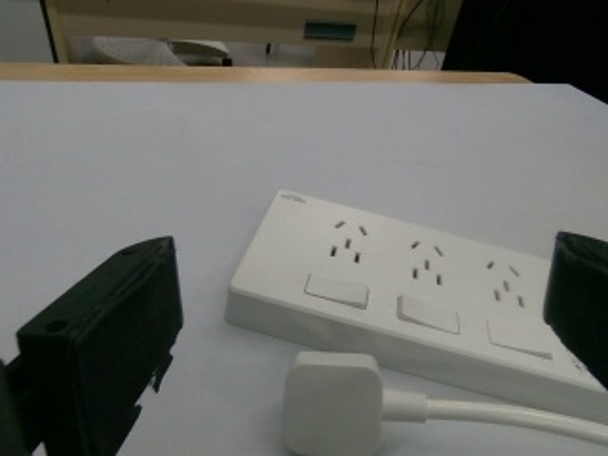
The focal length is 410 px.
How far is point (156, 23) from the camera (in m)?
1.223
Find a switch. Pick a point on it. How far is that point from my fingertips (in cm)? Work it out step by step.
Where the fingertips would meet: at (354, 255), depth ≈ 11.4 cm
Switch: at (418, 312), depth ≈ 19.2 cm
Forward = object depth - fingertip depth = 19.2 - 11.4 = 7.8 cm
Right of the fingertips ≈ 3.7 cm
Down from the fingertips ≈ 3.2 cm
Total distance = sqrt(forward^2 + right^2 + down^2) = sqrt(7.8^2 + 3.7^2 + 3.2^2) = 9.2 cm
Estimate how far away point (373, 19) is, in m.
1.497
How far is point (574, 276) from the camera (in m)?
0.082
